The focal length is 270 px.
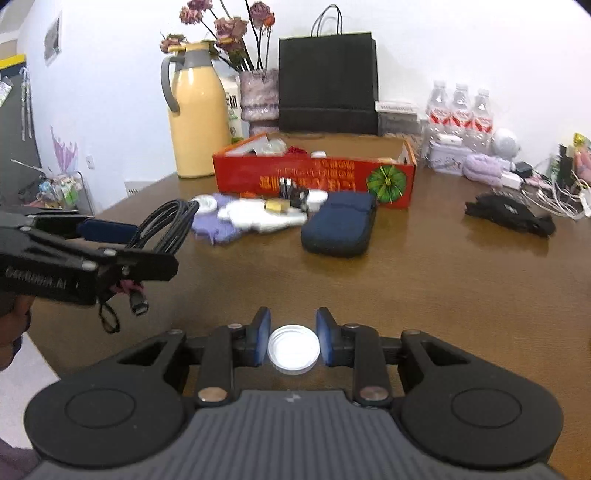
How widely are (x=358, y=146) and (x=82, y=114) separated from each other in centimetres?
154.0

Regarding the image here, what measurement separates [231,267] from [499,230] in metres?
0.36

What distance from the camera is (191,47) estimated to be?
432 mm

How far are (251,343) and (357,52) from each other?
642mm

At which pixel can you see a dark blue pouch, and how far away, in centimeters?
[338,229], 28.0 centimeters

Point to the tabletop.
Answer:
(443,280)

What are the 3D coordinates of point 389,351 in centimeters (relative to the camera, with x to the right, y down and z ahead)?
(3.2, 3.5, 8.6)

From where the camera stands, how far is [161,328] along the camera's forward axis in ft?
0.67

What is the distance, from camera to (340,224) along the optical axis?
28.9cm

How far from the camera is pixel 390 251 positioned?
28.4cm

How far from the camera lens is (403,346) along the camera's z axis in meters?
0.08

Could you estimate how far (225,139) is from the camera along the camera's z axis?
0.56 m

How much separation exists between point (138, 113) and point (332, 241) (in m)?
1.13

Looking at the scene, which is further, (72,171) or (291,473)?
(72,171)

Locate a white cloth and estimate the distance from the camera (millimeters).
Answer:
[258, 216], 333 millimeters

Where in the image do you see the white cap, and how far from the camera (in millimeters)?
(293,349), 119 millimeters

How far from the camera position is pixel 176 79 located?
451 millimetres

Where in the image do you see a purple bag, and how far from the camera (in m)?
(214, 221), 0.350 m

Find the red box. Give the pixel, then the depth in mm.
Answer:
(314, 179), 393 mm

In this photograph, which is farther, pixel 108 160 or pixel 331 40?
pixel 108 160

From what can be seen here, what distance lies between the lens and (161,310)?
0.727 ft

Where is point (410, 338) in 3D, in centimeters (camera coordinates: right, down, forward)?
(3.8, 3.0, 8.3)

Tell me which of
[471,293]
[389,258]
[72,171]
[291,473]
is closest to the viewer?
[291,473]
